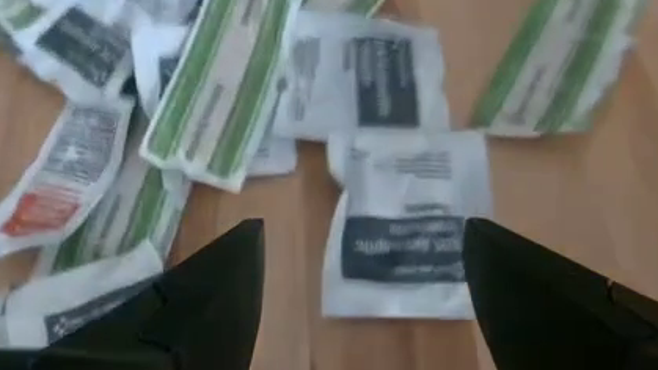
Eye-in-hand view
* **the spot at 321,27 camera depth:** 17.3 centimeters
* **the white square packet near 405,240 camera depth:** 14.5 centimeters
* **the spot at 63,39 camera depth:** 17.5 centimeters
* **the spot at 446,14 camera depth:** 17.7 centimeters
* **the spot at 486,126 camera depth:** 15.9 centimeters
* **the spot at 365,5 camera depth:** 17.8 centimeters
